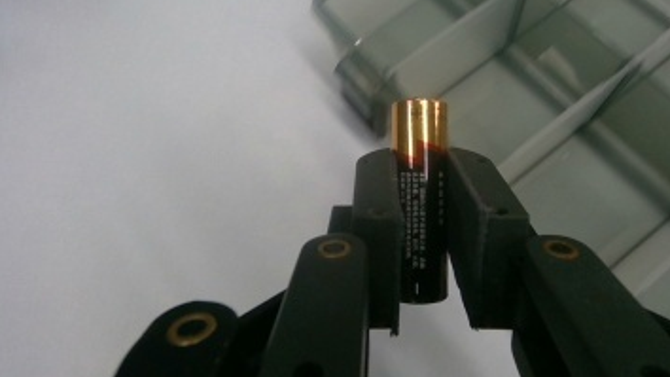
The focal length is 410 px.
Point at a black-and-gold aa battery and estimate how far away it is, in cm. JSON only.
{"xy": [417, 114], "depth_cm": 9.8}
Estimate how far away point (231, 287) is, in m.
0.164
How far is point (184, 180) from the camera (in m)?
0.182
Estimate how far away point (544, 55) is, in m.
0.175
